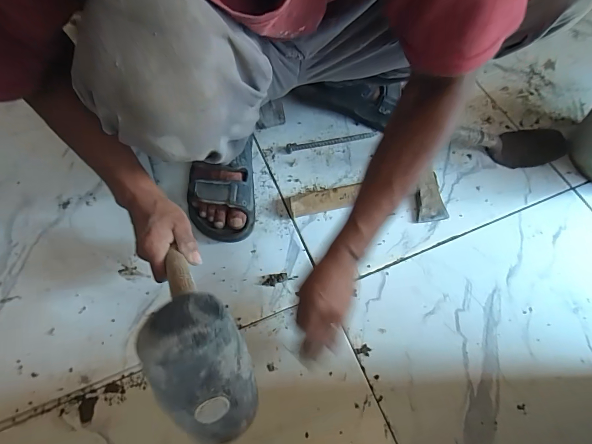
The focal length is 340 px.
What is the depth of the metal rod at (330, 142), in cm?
64.4
